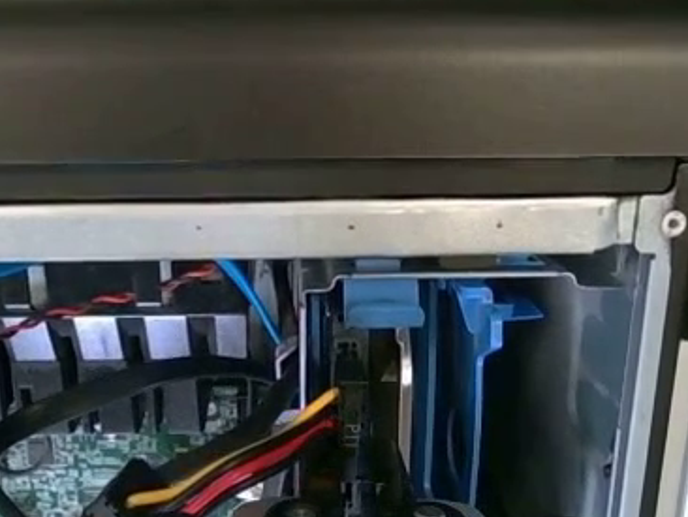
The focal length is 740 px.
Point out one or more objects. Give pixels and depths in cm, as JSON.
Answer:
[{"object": "disk", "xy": [405, 393], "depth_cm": 17.0}]

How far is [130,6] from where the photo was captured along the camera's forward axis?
130 mm

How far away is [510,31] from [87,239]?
0.283ft

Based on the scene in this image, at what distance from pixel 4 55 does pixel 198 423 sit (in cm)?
13.7

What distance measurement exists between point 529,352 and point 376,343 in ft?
0.216

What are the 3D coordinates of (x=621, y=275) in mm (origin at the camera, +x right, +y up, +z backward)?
(58, -4, -160)

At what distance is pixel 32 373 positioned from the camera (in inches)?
8.70

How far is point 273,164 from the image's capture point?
5.30 inches

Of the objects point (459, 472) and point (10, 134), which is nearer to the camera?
point (10, 134)

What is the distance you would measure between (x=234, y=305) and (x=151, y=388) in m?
0.040

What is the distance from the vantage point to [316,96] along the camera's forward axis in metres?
0.131

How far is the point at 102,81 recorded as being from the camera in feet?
0.418

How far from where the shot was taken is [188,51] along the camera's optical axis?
12.8cm

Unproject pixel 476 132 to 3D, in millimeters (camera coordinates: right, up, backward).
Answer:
(24, 23, -136)

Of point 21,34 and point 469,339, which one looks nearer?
point 21,34

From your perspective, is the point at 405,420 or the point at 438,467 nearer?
the point at 405,420

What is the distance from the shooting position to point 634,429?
0.160 m

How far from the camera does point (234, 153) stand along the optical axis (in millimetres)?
132
